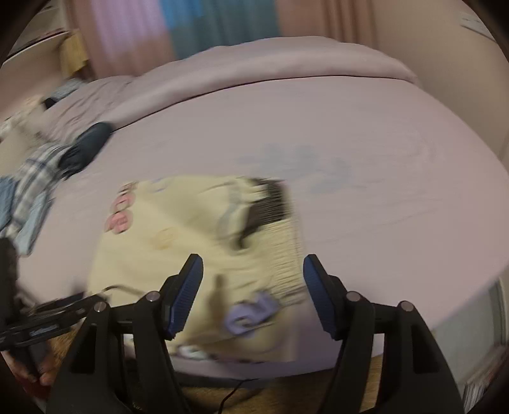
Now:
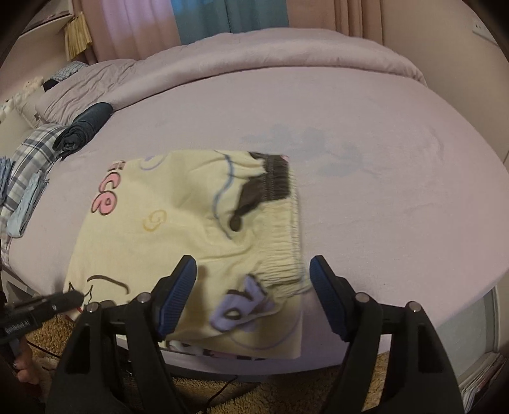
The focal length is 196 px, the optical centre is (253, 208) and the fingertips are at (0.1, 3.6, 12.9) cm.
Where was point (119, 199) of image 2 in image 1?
[131, 219]
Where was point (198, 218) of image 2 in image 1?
[205, 238]
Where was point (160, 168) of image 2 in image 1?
[168, 190]
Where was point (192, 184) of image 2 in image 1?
[199, 207]
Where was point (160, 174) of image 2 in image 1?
[169, 195]
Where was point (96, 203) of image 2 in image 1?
[109, 223]
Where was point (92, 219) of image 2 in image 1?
[107, 238]
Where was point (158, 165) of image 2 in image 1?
[167, 186]
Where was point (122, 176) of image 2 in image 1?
[133, 197]
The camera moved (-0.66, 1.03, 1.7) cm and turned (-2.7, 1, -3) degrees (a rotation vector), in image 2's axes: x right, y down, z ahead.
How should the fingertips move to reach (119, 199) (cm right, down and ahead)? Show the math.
Same point in image 1: (131, 219)
Lens distortion: too large to triangulate
Estimated depth ≈ 18.3 cm
Right of the camera ≈ -15.1 cm
Down from the camera ≈ -1.0 cm
From the fingertips = (right, down, depth) − fingertips = (-15.1, -1.0, 18.3) − (0.1, 3.6, 12.9) = (-15.2, -4.6, 5.4) cm
Would closing now pinch that exact spot? no
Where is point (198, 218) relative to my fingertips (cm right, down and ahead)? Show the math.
Same point in image 1: (205, 238)
Lens distortion: too large to triangulate
Estimated depth ≈ 15.2 cm
Right of the camera = (x − centre x) × depth / focal length = (198 − 253) × 15.2 / 196 = -4.3 cm
Down from the camera = (y − centre y) × depth / focal length = (218 − 208) × 15.2 / 196 = 0.8 cm
From the fingertips = (right, down, depth) − fingertips = (-4.3, 0.8, 15.2) − (0.1, 3.6, 12.9) = (-4.4, -2.8, 2.3) cm
Would closing now pinch that exact spot? no
